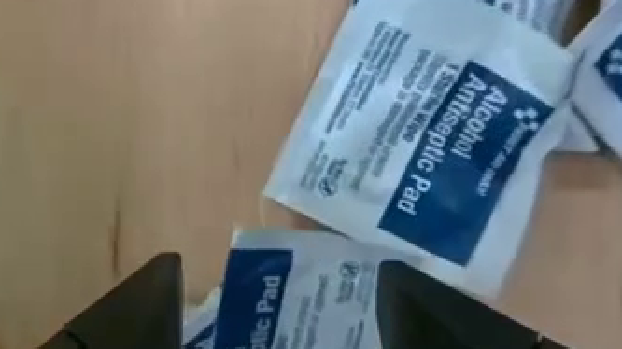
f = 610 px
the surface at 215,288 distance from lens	0.12 m
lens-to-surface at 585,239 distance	0.13 m
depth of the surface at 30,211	0.12 m
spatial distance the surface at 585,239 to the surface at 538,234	0.01 m
